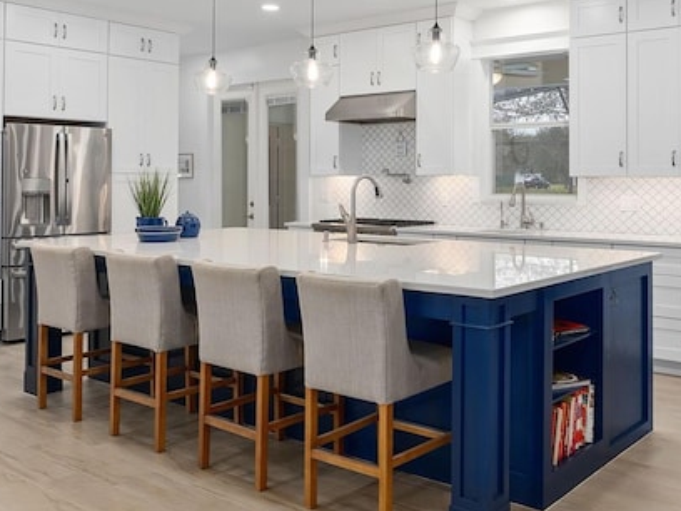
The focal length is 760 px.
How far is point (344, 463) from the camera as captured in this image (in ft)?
9.25

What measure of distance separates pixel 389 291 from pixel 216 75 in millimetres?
2689

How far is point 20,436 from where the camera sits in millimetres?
3847

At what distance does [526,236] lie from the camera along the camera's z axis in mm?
5635

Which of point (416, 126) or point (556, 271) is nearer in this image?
point (556, 271)

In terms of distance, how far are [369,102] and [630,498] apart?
4.43 m

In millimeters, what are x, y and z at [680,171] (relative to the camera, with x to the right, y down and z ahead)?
(2348, -582, 5149)

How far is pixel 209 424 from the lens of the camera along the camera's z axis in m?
3.34

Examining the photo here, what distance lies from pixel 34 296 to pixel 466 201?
12.1 feet

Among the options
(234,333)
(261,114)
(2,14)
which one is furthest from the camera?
(261,114)

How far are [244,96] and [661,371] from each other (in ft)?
17.5

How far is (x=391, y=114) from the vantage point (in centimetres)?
643

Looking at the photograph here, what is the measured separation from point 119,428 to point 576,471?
2.23 metres

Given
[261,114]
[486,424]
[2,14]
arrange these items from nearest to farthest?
[486,424] < [2,14] < [261,114]

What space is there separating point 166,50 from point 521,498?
555cm

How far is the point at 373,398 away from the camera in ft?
8.90

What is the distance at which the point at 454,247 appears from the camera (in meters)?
4.02

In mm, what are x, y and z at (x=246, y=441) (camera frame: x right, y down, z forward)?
(-451, 894, 3727)

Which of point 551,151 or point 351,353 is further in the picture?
point 551,151

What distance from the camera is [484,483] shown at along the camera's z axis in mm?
2575

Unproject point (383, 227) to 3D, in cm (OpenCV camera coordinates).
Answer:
(36, -23, 642)

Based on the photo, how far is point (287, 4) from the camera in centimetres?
633

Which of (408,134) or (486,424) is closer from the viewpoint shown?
(486,424)
